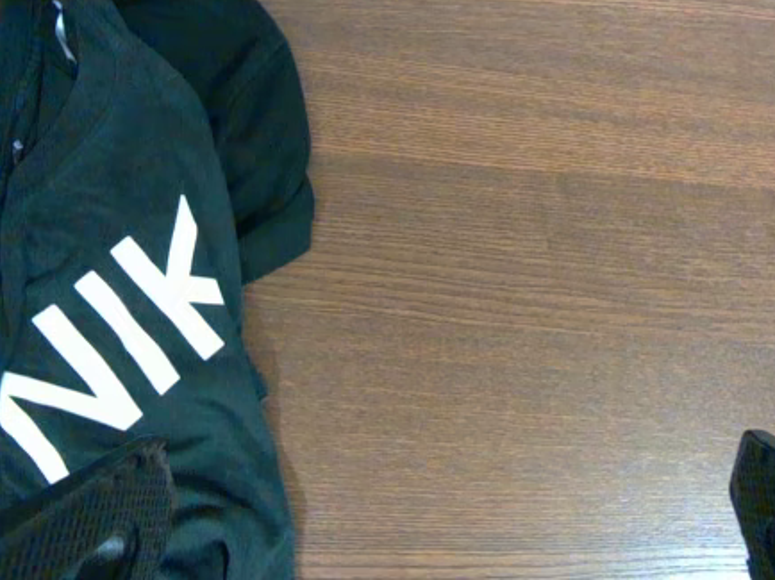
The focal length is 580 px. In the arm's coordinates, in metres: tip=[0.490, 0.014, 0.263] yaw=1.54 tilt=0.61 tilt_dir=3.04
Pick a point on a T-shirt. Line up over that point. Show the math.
T-shirt: pixel (65, 304)
Where the gripper would land: (431, 380)
Gap right in the picture ~ -0.214 m
Gap up in the picture ~ 0.043 m
Picture right, in the arm's axes = (cos(yaw), sin(yaw)) = (cos(1.54), sin(1.54)) = (0.031, 1.000)
Picture up, in the arm's axes = (-sin(yaw), cos(yaw)) = (-1.000, 0.031)
Move = gap right * picture right + gap up * picture up = -0.214 * (0.031, 1.000) + 0.043 * (-1.000, 0.031) = (-0.050, -0.213) m
Goal = tip + move = (0.490, 0.014) + (-0.050, -0.213) = (0.440, -0.199) m
Distance to move = sqrt((-0.050)**2 + (-0.213)**2) = 0.219 m
Lined up before moving (within 0.02 m)? 0.219 >= 0.02, so no
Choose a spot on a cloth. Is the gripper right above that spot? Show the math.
Cloth: pixel (195, 16)
Where the gripper would land: (431, 380)
Gap right in the picture ~ -0.158 m
Gap up in the picture ~ 0.232 m
Picture right, in the arm's axes = (cos(yaw), sin(yaw)) = (cos(1.54), sin(1.54)) = (0.031, 1.000)
Picture up, in the arm's axes = (-sin(yaw), cos(yaw)) = (-1.000, 0.031)
Move = gap right * picture right + gap up * picture up = -0.158 * (0.031, 1.000) + 0.232 * (-1.000, 0.031) = (-0.237, -0.151) m
Goal = tip + move = (0.490, 0.014) + (-0.237, -0.151) = (0.253, -0.137) m
Distance to move = sqrt((-0.237)**2 + (-0.151)**2) = 0.281 m
Lined up (within 0.02 m)? 0.281 >= 0.02, so no
